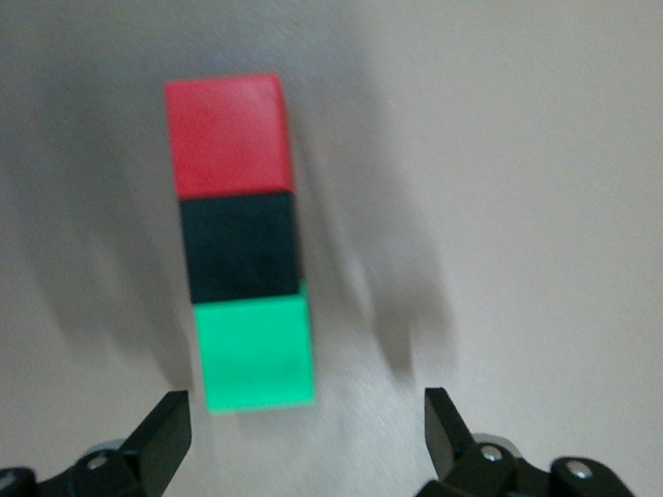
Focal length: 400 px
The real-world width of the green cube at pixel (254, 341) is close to 1.3 in.
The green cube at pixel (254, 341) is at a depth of 4.9 in.
